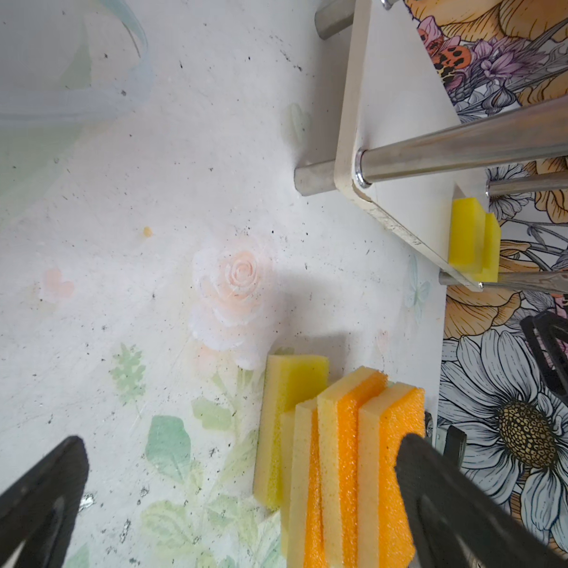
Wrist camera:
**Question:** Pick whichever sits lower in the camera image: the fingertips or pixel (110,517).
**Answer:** Pixel (110,517).

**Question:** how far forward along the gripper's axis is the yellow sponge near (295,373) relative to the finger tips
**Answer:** About 148mm.

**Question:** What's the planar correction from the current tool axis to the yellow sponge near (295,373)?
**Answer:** Right 42mm / down 108mm.

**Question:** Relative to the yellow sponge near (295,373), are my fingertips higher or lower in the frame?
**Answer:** Lower.

